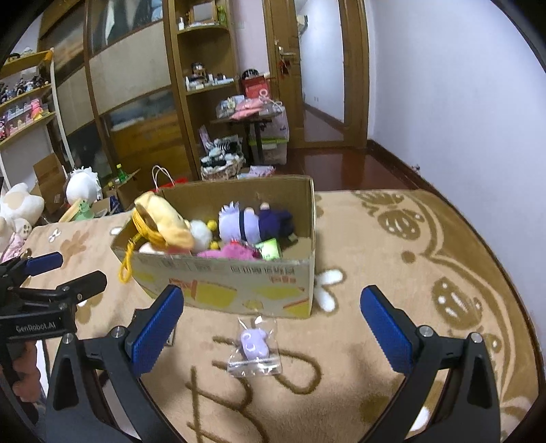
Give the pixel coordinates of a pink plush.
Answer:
[232,252]

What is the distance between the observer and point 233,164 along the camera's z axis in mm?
1257

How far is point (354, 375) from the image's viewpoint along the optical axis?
0.166 meters

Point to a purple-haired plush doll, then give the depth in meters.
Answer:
[239, 225], 0.285 meters

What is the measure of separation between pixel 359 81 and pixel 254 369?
2116 millimetres

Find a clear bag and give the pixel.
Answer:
(254, 353)

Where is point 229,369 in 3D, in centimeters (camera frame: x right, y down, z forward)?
(-4.7, 15.6, 18.6)

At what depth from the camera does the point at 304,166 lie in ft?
5.348

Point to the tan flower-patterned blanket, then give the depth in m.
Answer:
(392, 239), 0.304 m

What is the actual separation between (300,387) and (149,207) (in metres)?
0.271

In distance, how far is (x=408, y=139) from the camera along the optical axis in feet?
4.106

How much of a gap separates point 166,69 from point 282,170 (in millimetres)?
1135

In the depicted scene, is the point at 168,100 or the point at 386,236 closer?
the point at 386,236

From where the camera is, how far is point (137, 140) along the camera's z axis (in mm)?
1217

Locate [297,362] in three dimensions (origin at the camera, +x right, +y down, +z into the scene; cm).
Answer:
(2.7, 14.5, 18.9)

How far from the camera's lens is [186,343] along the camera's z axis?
216 mm

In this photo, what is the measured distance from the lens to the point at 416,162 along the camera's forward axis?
4.043 ft

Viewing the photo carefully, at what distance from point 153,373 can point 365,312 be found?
250mm

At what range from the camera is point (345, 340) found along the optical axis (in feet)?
0.656

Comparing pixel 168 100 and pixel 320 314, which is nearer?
pixel 320 314

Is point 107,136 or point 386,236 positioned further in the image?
point 107,136

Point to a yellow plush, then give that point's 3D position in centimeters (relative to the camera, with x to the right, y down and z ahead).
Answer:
(164, 222), at (-13.2, -0.5, 23.5)
